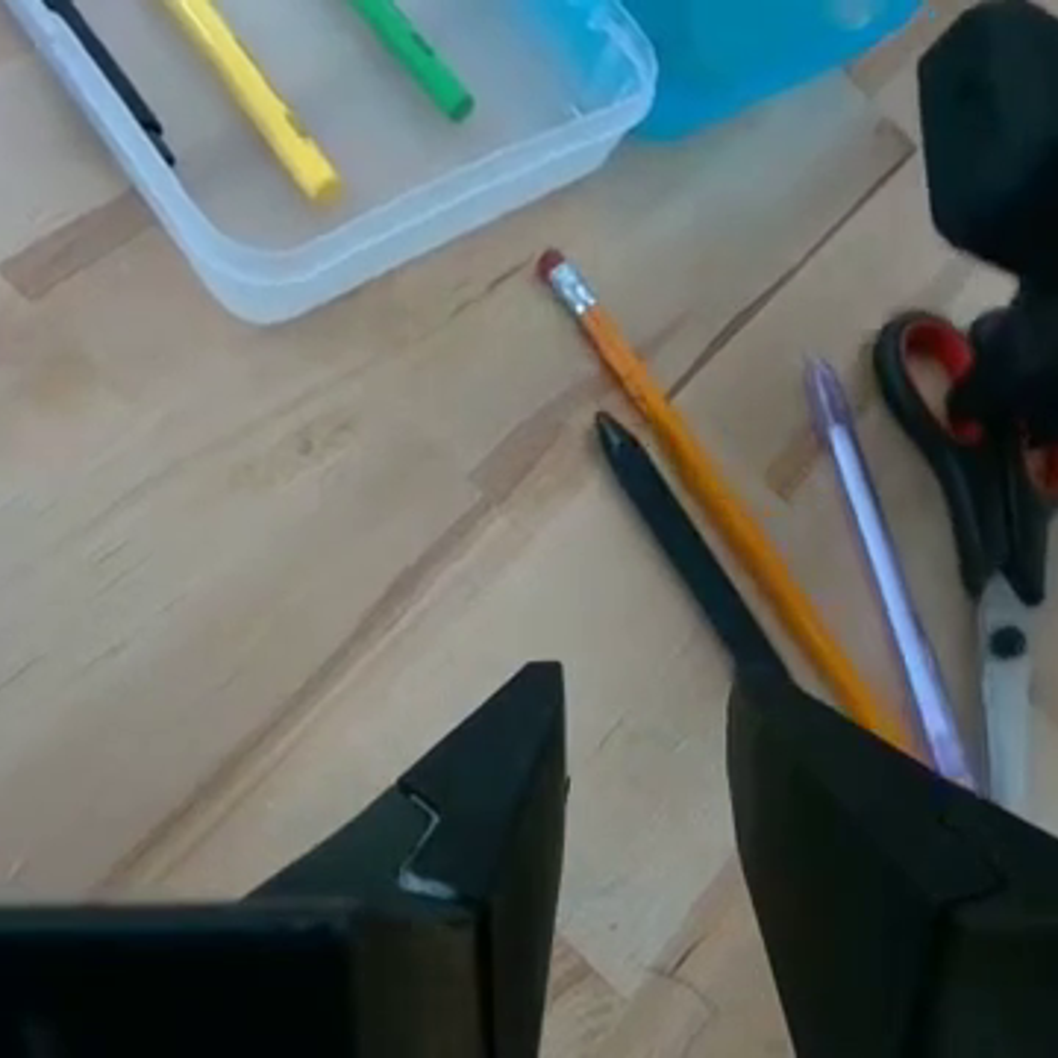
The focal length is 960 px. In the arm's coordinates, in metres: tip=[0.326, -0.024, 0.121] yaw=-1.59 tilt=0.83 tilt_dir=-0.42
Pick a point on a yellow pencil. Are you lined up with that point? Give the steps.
Yellow pencil: at (251, 86)
Spot straight below the gripper: (393, 814)
Offset right in the image ≈ -0.056 m
Offset up in the image ≈ 0.183 m
Image right, in the arm's axes = (cos(yaw), sin(yaw)) = (cos(-1.59), sin(-1.59)) = (-0.019, -1.000)
Image up, in the arm's axes = (-sin(yaw), cos(yaw)) = (1.000, -0.019)
Move = offset right × image right + offset up × image up = -0.056 × (-0.019, -1.000) + 0.183 × (1.000, -0.019) = (0.184, 0.053) m
New position = tip + move = (0.326, -0.024) + (0.184, 0.053) = (0.510, 0.029) m
Length of the move = √(0.184² + 0.053²) = 0.191 m
Lined up (within 0.02 m)? 0.191 ≥ 0.02, so no
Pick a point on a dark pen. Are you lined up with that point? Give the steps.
Dark pen: at (113, 72)
Spot straight below the gripper: (393, 814)
Offset right in the image ≈ -0.089 m
Offset up in the image ≈ 0.181 m
Image right, in the arm's axes = (cos(yaw), sin(yaw)) = (cos(-1.59), sin(-1.59)) = (-0.019, -1.000)
Image up, in the arm's axes = (-sin(yaw), cos(yaw)) = (1.000, -0.019)
Move = offset right × image right + offset up × image up = -0.089 × (-0.019, -1.000) + 0.181 × (1.000, -0.019) = (0.183, 0.086) m
New position = tip + move = (0.326, -0.024) + (0.183, 0.086) = (0.509, 0.062) m
Length of the move = √(0.183² + 0.086²) = 0.202 m
Lined up (within 0.02 m)? 0.202 ≥ 0.02, so no
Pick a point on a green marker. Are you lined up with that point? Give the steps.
Green marker: at (407, 60)
Spot straight below the gripper: (393, 814)
Offset right in the image ≈ -0.015 m
Offset up in the image ≈ 0.209 m
Image right, in the arm's axes = (cos(yaw), sin(yaw)) = (cos(-1.59), sin(-1.59)) = (-0.019, -1.000)
Image up, in the arm's axes = (-sin(yaw), cos(yaw)) = (1.000, -0.019)
Move = offset right × image right + offset up × image up = -0.015 × (-0.019, -1.000) + 0.209 × (1.000, -0.019) = (0.209, 0.011) m
New position = tip + move = (0.326, -0.024) + (0.209, 0.011) = (0.535, -0.013) m
Length of the move = √(0.209² + 0.011²) = 0.209 m
Lined up (within 0.02 m)? 0.209 ≥ 0.02, so no
